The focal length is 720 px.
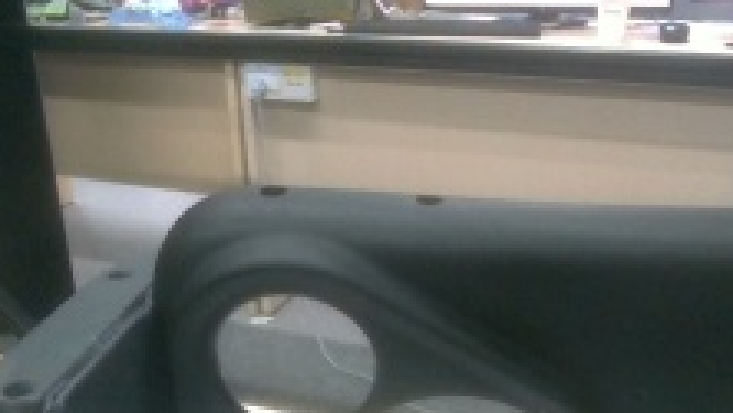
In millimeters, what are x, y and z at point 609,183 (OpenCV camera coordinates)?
(519, -49, 1506)

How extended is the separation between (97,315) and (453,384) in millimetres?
41

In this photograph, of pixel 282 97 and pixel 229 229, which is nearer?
pixel 229 229

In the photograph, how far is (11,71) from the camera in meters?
1.35

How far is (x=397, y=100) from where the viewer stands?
1.58 metres

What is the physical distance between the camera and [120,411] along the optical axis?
7.9 centimetres

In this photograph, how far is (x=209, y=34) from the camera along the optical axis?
113.6 cm

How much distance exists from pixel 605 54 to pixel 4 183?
115.3cm

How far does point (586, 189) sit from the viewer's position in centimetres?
153.1

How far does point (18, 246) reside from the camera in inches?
59.13

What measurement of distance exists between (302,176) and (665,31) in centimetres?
86.5

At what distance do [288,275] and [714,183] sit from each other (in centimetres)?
152.9

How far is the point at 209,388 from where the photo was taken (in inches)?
3.32

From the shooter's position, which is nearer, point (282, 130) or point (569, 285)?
point (569, 285)

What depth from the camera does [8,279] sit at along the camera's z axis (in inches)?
60.57

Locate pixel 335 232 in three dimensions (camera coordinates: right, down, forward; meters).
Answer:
(-0.003, 0.003, 0.079)

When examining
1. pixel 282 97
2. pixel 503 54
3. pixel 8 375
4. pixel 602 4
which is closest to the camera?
pixel 8 375

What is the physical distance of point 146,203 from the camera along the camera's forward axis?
2525mm

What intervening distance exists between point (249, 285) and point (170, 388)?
2.2 centimetres

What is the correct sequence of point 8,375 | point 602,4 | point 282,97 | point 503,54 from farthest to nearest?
point 282,97
point 602,4
point 503,54
point 8,375

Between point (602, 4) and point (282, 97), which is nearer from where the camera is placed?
point (602, 4)

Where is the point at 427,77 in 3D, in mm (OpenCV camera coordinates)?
(133, -274, 1543)

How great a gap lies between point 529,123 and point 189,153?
0.83 meters
